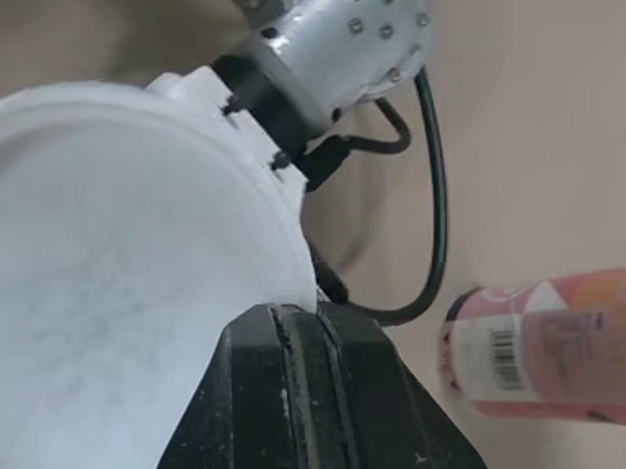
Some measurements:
Estimate how far from the lens the spot at [253, 204] is.

It's about 10.2 cm away.

Estimate how far from the lens the lid at [67, 313] is.

It's about 10.6 cm away.

Estimate how far from the lens the spot at [556, 298] is.

It's about 28.8 cm away.

